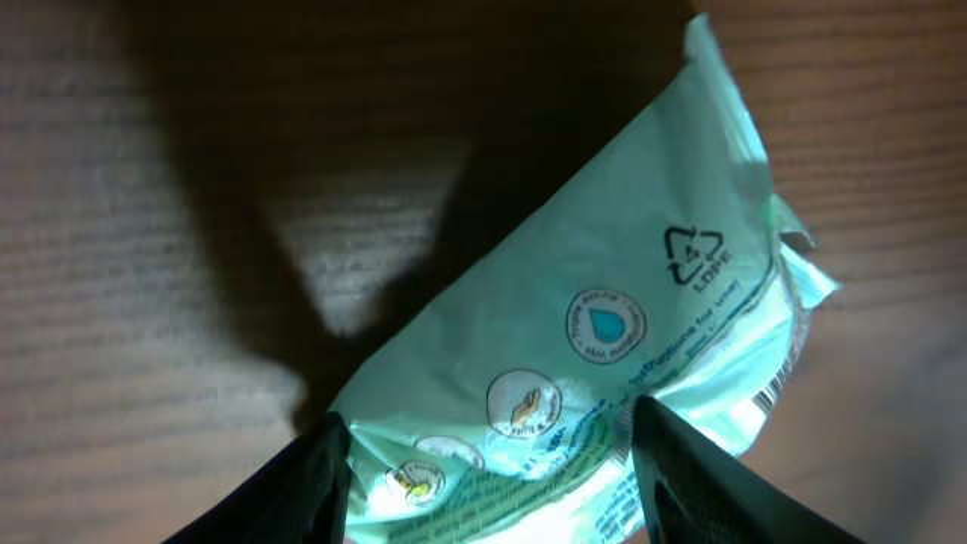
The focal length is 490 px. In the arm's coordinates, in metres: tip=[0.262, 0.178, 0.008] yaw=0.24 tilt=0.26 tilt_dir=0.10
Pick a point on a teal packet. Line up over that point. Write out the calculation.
Teal packet: pixel (642, 295)
Spot straight below the gripper: (474, 440)
Offset right in the image ≈ 0.032 m
Offset up in the image ≈ 0.027 m
Image right, in the arm's axes = (cos(yaw), sin(yaw)) = (cos(0.24), sin(0.24)) = (0.971, 0.238)
Image up, in the arm's axes = (-sin(yaw), cos(yaw)) = (-0.238, 0.971)
Move = offset right × image right + offset up × image up = 0.032 × (0.971, 0.238) + 0.027 × (-0.238, 0.971) = (0.025, 0.034) m
Goal = tip + move = (0.262, 0.178) + (0.025, 0.034) = (0.287, 0.212) m
Distance to move = √(0.025² + 0.034²) = 0.042 m
Lined up before moving (within 0.02 m)? 0.042 ≥ 0.02, so no
